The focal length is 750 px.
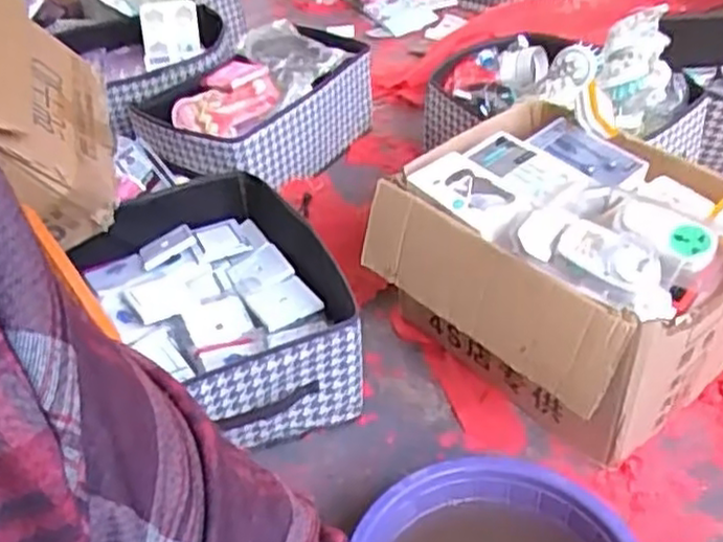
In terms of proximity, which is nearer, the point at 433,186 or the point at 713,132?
the point at 433,186

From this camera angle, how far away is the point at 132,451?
0.22 meters

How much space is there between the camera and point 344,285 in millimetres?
1015

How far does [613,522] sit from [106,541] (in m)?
0.68

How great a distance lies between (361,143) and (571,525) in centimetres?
105.1

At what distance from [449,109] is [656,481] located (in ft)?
2.46

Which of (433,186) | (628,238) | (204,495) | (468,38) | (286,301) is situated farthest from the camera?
(468,38)

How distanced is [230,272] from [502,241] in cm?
48.6

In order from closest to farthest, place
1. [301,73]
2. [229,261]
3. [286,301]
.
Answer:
[286,301] → [229,261] → [301,73]

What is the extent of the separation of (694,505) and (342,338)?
1.499 feet

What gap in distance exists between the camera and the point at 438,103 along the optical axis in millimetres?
1407

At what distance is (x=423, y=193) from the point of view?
3.047 ft

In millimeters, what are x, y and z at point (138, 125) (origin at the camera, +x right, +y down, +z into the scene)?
(-433, -284, 1436)

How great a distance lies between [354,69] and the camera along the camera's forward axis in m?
1.52

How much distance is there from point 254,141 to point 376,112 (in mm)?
540

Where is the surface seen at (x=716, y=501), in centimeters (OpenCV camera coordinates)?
(41.6, 27.1, 88.7)

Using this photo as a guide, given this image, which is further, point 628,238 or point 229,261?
point 229,261

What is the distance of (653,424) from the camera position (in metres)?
0.93

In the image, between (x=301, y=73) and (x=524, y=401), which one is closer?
(x=524, y=401)

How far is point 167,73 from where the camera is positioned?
5.324ft

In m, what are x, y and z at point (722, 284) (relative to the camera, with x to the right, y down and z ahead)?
(0.397, 0.014, 0.832)

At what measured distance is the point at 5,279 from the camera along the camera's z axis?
6.96 inches

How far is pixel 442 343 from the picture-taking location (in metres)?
1.11
